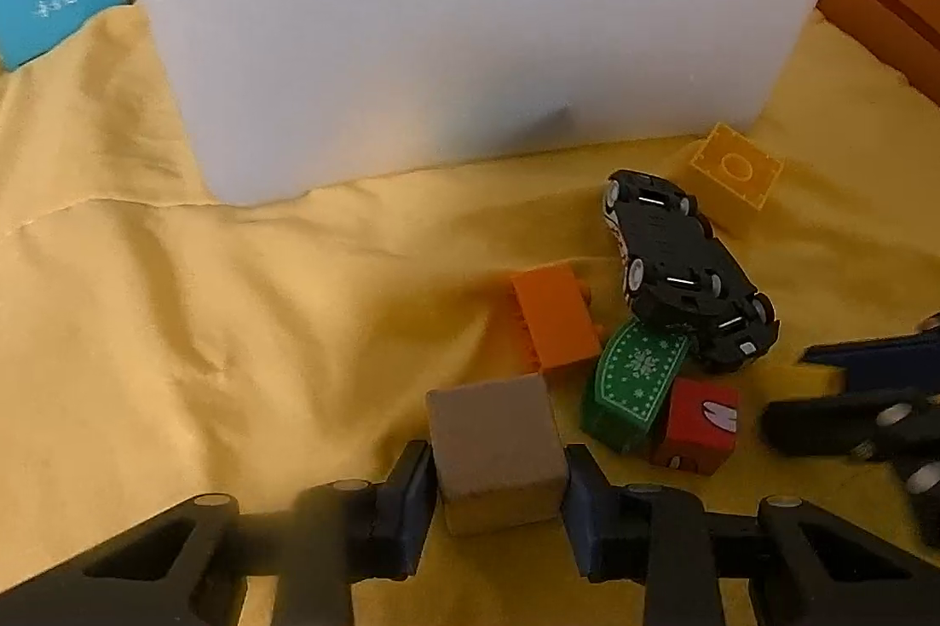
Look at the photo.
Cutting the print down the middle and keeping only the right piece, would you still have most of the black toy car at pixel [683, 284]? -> yes
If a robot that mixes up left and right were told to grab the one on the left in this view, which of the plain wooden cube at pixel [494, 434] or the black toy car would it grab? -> the black toy car
